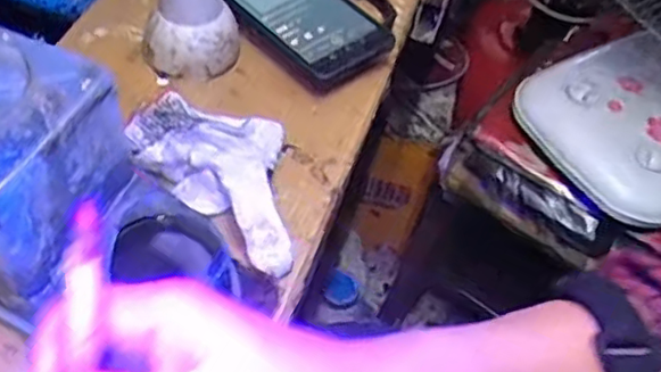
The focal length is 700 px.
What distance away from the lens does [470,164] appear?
768 millimetres

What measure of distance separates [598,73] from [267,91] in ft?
1.398

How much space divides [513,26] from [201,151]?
942 mm

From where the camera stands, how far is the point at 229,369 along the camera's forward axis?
0.726ft

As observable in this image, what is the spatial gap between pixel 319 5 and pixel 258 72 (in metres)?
0.070

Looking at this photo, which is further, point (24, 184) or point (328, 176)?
point (328, 176)

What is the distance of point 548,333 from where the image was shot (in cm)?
29.9

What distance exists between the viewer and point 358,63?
51.3 centimetres

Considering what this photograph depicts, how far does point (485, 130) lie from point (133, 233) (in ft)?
1.598

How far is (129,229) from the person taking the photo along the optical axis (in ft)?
1.230

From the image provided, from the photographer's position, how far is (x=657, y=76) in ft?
2.544

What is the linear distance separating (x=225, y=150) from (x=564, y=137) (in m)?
0.413

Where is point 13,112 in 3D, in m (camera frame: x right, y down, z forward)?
(-0.146, -0.034, 0.312)

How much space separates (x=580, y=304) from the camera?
1.033 ft

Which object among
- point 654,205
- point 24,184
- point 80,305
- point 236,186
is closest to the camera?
point 80,305

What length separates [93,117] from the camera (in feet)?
1.085

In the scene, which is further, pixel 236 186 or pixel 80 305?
pixel 236 186

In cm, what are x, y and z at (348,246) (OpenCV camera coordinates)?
(2.4, 8.7, 101.6)

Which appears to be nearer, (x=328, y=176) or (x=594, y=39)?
(x=328, y=176)

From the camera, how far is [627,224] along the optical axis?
27.45 inches

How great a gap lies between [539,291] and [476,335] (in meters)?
0.834

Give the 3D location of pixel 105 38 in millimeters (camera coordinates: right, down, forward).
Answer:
(-168, -110, 512)

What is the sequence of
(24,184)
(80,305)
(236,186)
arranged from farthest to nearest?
(236,186) → (24,184) → (80,305)
